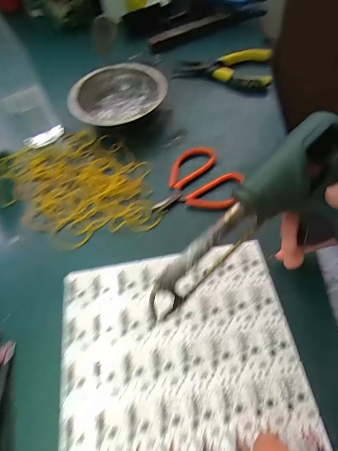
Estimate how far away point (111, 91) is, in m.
0.39
